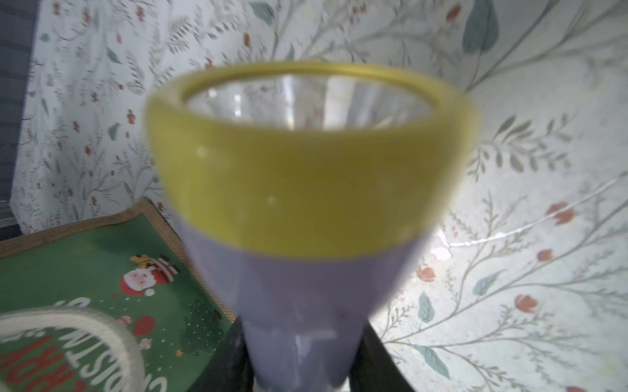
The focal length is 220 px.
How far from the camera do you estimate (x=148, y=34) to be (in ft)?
0.758

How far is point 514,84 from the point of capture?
0.124m

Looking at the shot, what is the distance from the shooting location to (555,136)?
4.75 inches

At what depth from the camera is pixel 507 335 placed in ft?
0.482

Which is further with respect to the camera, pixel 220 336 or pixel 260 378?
pixel 220 336

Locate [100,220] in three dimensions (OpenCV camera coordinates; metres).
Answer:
(-0.225, 0.029, 0.244)

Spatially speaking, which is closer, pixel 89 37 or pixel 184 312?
pixel 184 312

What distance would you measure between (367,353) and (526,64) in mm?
160

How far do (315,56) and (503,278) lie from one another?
0.634ft

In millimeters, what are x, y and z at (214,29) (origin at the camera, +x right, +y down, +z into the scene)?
(-81, -137, 199)

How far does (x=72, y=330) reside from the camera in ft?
0.572

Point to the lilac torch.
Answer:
(305, 210)

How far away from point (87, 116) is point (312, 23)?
345 millimetres

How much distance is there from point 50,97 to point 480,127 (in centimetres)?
56.0

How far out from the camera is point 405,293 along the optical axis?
0.558 ft

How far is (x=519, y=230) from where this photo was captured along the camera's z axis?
0.135 metres

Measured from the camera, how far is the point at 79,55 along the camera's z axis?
291mm

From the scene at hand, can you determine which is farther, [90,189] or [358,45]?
[90,189]
